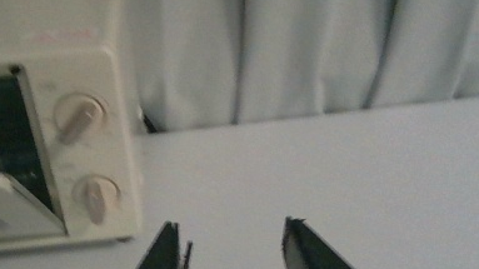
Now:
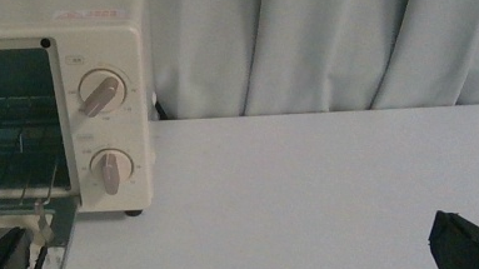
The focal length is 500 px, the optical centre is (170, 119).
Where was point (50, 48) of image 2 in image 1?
[21, 75]
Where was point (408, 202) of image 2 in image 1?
[411, 208]
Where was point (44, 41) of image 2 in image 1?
[14, 69]
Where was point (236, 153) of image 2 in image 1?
[229, 165]
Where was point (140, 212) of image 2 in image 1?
[131, 237]
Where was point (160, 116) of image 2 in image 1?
[149, 130]
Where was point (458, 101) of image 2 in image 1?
[456, 95]
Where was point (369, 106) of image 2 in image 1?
[365, 105]
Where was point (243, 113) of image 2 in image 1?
[234, 121]
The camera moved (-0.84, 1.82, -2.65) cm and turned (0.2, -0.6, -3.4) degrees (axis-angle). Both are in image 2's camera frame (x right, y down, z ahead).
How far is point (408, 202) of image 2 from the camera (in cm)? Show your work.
Match in image 1: (411, 208)
Lens distortion: small
Without the rotation = (411, 208) rotated by (-0.2, 0.6, 3.4) degrees = (412, 225)
Shift in y = 225 - 202 = 23 px
Pixels from centre = 225 - 119 = 106 px
Depth = (focal length * move down - pixels from centre * move ahead) / shift = (500 * 1.82 - 106 * (-2.65)) / 23 = (910 - (-280.9)) / 23 = 1190.9 / 23 = 51.8 cm
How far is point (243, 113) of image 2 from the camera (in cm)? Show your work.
Match in image 1: (234, 121)
Lens distortion: small
Without the rotation = (234, 121) rotated by (-0.2, 0.6, 3.4) degrees = (239, 127)
Shift in y = 127 - 113 = 14 px
Pixels from centre = 127 - 119 = 8 px
Depth = (focal length * move down - pixels from centre * move ahead) / shift = (500 * 1.82 - 8 * (-2.65)) / 14 = (910 - (-21.2)) / 14 = 931.2 / 14 = 66.5 cm
